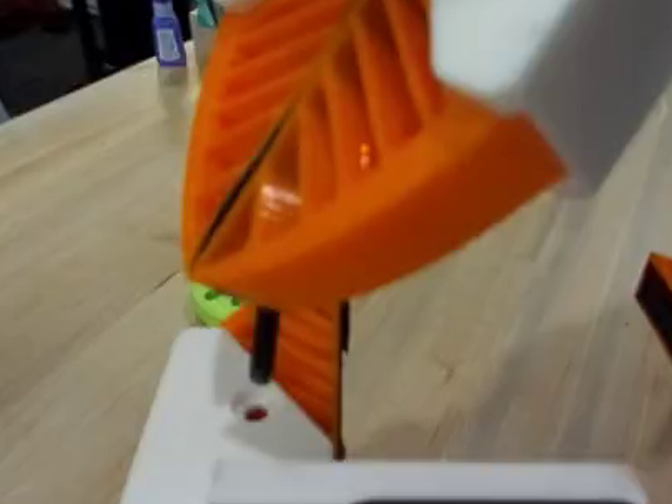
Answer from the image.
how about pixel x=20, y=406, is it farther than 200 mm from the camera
Yep.

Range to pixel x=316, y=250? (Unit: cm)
Roughly 10.5 cm.

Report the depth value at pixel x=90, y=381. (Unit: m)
Roughly 0.370 m.

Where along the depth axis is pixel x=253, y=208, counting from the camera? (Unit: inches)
Roughly 4.7 in.

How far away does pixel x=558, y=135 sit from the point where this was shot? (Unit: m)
Roughly 0.091 m.

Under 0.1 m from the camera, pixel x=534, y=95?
Yep.

